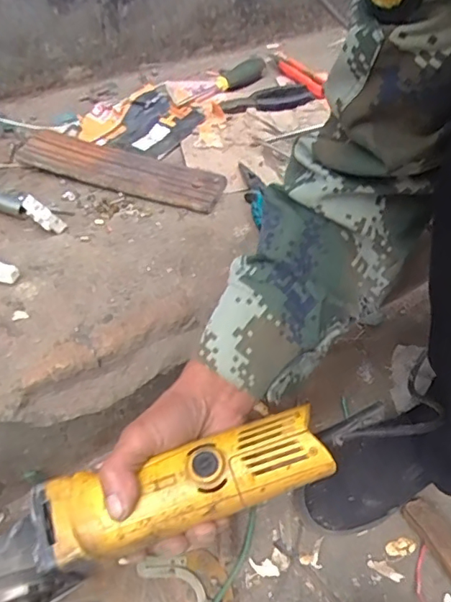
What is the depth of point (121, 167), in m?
0.646
